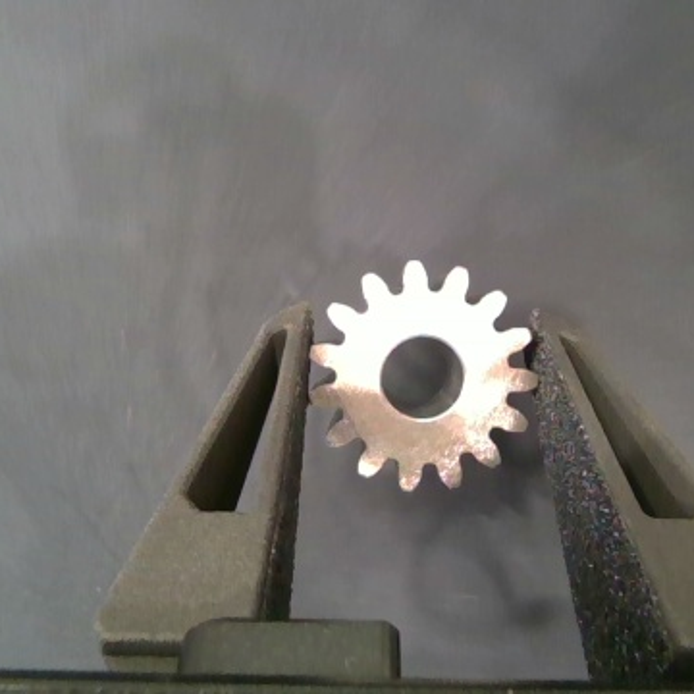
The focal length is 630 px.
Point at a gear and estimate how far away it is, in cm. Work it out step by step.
Pixel: (419, 440)
Endpoints: (413, 261), (430, 462)
Apparent span = sqrt((430 - 413)**2 + (462 - 261)**2) = 202 px
Physical span ~ 3.9 cm
Depth = focal length * physical span / apparent span = 630 * 3.9 / 202 = 12.2 cm
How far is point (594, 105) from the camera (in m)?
0.168
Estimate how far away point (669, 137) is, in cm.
16.6
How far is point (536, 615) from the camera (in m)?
0.167
